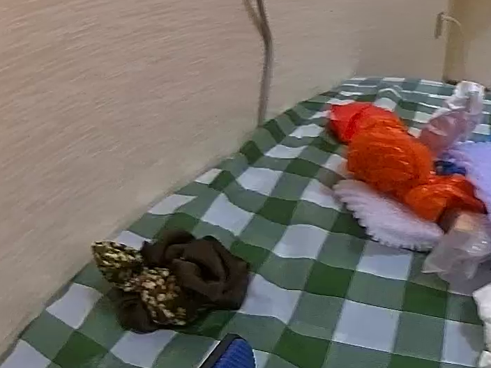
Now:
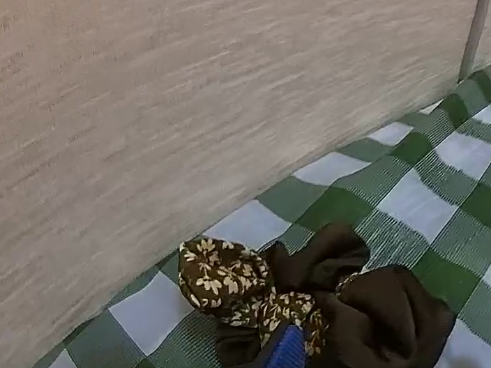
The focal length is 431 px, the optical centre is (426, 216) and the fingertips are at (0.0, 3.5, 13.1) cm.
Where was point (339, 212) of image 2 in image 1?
[178, 225]
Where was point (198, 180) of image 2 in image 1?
[89, 219]
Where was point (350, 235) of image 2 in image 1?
[187, 233]
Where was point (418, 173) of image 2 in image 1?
[225, 195]
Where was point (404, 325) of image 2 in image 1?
[215, 265]
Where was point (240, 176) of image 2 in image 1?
[114, 217]
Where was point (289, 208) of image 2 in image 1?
[149, 231]
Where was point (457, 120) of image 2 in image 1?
[252, 158]
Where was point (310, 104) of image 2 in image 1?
[150, 162]
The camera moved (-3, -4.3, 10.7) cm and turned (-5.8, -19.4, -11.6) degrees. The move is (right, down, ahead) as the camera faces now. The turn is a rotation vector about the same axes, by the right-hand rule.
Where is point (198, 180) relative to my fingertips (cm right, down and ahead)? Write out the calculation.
Match in image 1: (89, 219)
Lens distortion: too large to triangulate
Depth by eye ≈ 17.0 cm
Right of the camera ≈ -10.1 cm
Down from the camera ≈ -1.6 cm
Offset = (right, down, depth) - fingertips = (-10.1, -1.6, 17.0) - (0.0, 3.5, 13.1) = (-10.1, -5.1, 3.9) cm
Would the fingertips close on that exact spot? no
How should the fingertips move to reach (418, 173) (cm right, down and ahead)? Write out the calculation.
Match in image 1: (225, 195)
Lens distortion: too large to triangulate
Depth by eye ≈ 20.8 cm
Right of the camera = (x - centre x) × depth / focal length = (418 - 426) × 20.8 / 431 = -0.4 cm
Down from the camera = (y - centre y) × depth / focal length = (173 - 216) × 20.8 / 431 = -2.1 cm
Offset = (right, down, depth) - fingertips = (-0.4, -2.1, 20.8) - (0.0, 3.5, 13.1) = (-0.4, -5.6, 7.7) cm
Would the fingertips close on that exact spot? no
